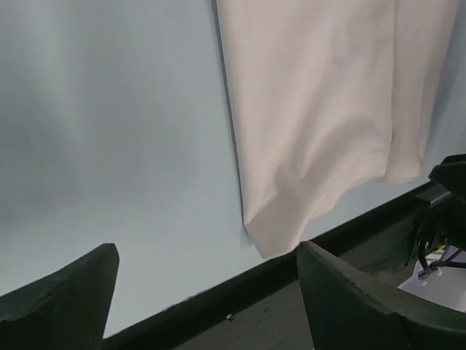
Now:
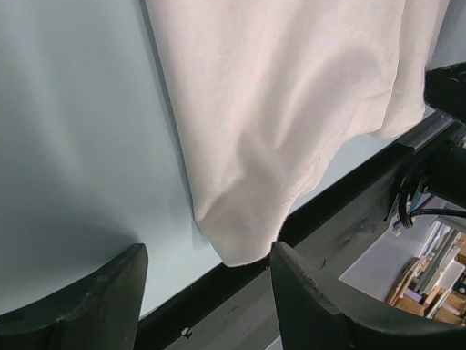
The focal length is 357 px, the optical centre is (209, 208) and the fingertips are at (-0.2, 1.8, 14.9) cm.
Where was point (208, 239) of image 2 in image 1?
[252, 239]
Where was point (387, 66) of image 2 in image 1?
[384, 130]
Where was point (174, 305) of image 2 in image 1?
[221, 294]
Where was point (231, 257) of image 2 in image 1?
[267, 252]
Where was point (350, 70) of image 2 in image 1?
[355, 131]
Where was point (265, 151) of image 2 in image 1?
[293, 180]
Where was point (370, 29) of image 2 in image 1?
[368, 106]
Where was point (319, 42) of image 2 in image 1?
[329, 113]
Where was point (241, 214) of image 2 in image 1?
[275, 220]
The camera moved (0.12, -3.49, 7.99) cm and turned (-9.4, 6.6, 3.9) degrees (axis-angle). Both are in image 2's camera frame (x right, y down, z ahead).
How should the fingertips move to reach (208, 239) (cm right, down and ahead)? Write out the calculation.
Same point in image 1: (252, 239)
Lens distortion: small
Corrected for the turn = (252, 239) rotated by (9.4, -6.6, -3.9) degrees = (211, 179)
Shift in y = 179 - 239 = -60 px
Pixels from centre = 179 - 208 = -29 px
Depth = (focal length * move down - pixels from centre * move ahead) / shift = (357 * (-3.49) - (-29) * 7.99) / (-60) = (-1245.93 - (-231.71)) / (-60) = -1014.22 / (-60) = 16.9 cm
Right of the camera = (x - centre x) * depth / focal length = (208 - 209) * 16.9 / 357 = 0.0 cm
Down from the camera = (y - centre y) * depth / focal length = (239 - 208) * 16.9 / 357 = 1.5 cm
From the fingertips = (right, down, depth) - fingertips = (0.0, 1.5, 16.9) - (-0.2, 1.8, 14.9) = (0.2, -0.3, 2.0) cm
Between the fingers? no
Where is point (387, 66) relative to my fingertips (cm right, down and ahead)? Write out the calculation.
Same point in image 1: (384, 130)
Lens distortion: small
Corrected for the turn = (384, 130) rotated by (9.4, -6.6, -3.9) degrees = (335, 61)
Shift in x = 335 - 387 = -52 px
Pixels from centre = 335 - 209 = 126 px
Depth = (focal length * move right - pixels from centre * move ahead) / shift = (357 * 0.12 - 126 * 7.99) / (-52) = (42.84 - 1006.74) / (-52) = -963.9 / (-52) = 18.5 cm
Right of the camera: about 9.3 cm
Down from the camera: about -7.5 cm
From the fingertips = (right, down, depth) - fingertips = (9.3, -7.5, 18.5) - (-0.2, 1.8, 14.9) = (9.5, -9.3, 3.6) cm
Between the fingers? no
